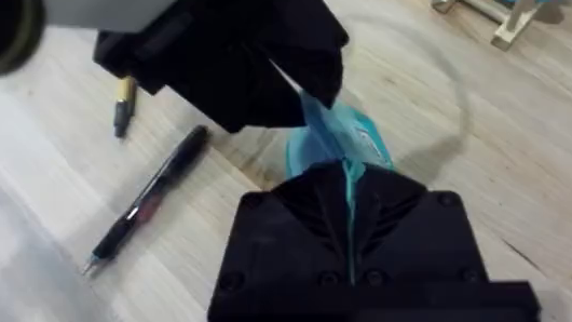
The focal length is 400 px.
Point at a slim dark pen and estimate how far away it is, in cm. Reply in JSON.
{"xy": [187, 151], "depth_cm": 33.1}
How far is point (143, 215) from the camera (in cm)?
32.1
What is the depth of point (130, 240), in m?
0.315
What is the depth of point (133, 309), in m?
0.295
